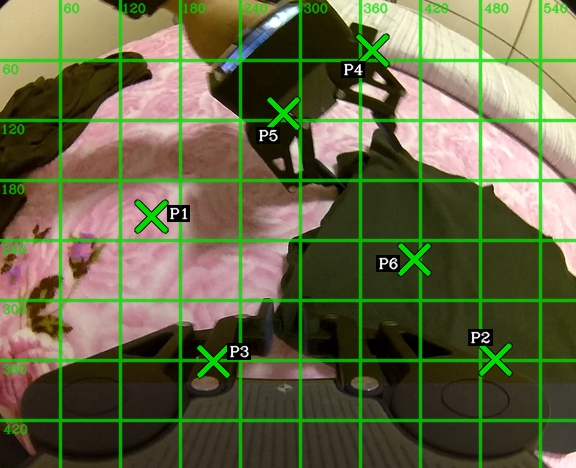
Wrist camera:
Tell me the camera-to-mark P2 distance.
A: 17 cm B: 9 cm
A
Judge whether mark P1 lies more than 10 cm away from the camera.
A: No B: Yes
B
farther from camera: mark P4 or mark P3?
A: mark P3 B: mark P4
B
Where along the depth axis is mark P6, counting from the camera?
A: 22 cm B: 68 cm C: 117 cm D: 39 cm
A
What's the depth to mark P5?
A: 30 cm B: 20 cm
B
